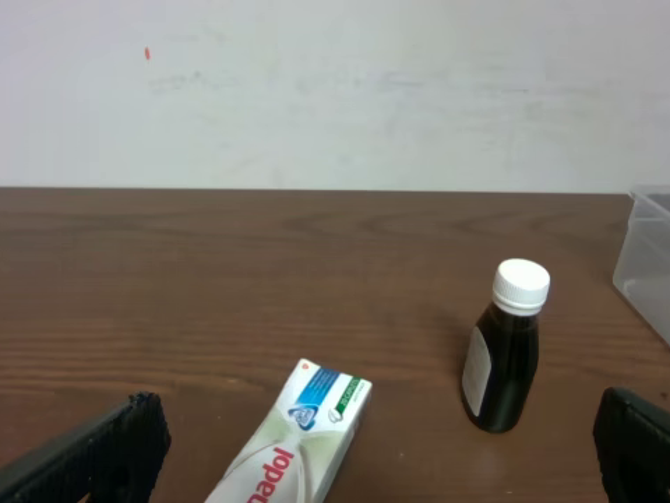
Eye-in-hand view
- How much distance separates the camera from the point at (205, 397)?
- 321 millimeters
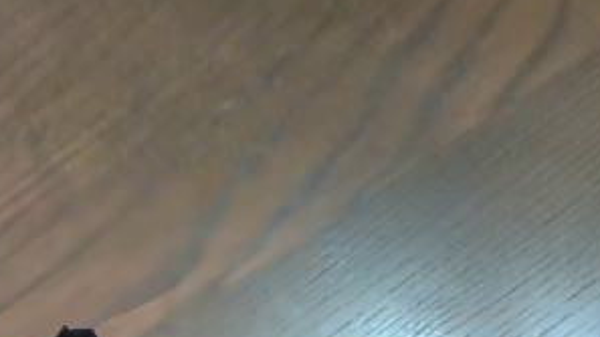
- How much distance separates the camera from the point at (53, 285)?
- 322 millimeters
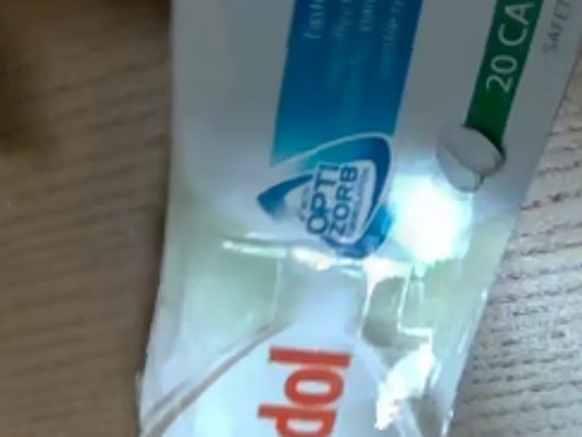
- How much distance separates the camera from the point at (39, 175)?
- 136 millimeters
